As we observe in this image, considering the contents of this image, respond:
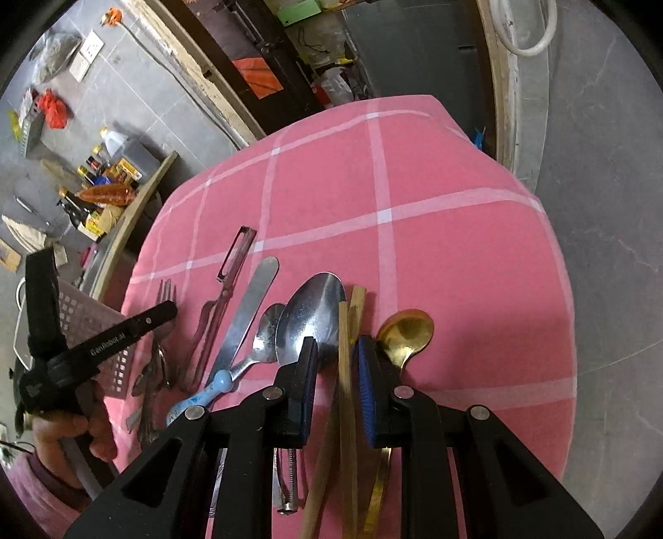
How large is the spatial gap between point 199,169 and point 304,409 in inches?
32.91

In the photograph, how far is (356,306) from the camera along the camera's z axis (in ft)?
0.403

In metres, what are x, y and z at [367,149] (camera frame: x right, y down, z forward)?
(0.026, -0.099, 0.174)

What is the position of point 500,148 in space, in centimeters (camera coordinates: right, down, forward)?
(51.8, -40.6, 58.5)

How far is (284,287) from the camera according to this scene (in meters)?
0.167

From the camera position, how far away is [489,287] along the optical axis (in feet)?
0.334

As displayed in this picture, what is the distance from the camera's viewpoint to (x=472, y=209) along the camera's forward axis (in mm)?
123

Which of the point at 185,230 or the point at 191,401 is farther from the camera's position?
the point at 185,230

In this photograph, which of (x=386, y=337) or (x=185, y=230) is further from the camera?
(x=185, y=230)

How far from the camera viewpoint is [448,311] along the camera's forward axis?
10.6 centimetres

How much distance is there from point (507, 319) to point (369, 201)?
0.108 meters

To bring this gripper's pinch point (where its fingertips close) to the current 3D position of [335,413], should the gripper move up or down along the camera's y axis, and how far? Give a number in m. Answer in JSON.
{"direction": "down", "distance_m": 0.018}

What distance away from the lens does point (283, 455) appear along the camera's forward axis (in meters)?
0.104

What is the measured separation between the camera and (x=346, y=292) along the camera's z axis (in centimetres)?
14.1

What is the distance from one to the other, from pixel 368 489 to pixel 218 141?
31.11 inches

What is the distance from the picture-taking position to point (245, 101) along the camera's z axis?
0.556 meters

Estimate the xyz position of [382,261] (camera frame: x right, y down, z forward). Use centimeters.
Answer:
(2.7, -1.0, 13.8)

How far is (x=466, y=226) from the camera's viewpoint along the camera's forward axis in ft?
0.396

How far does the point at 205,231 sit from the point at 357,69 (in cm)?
148.9

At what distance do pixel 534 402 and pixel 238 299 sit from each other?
19.5 centimetres

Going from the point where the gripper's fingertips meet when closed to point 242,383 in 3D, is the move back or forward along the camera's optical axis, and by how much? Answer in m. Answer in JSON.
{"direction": "forward", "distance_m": 0.019}

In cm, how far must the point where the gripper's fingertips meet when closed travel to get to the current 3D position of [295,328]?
2.4

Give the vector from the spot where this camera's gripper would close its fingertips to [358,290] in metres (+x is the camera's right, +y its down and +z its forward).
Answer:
(0.012, -0.031, 0.000)

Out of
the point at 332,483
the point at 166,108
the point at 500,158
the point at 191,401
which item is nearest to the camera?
the point at 332,483

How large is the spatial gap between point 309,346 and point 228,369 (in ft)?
0.299

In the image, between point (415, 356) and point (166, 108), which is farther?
point (166, 108)

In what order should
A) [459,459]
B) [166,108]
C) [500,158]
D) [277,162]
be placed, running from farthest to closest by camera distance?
[500,158]
[166,108]
[277,162]
[459,459]
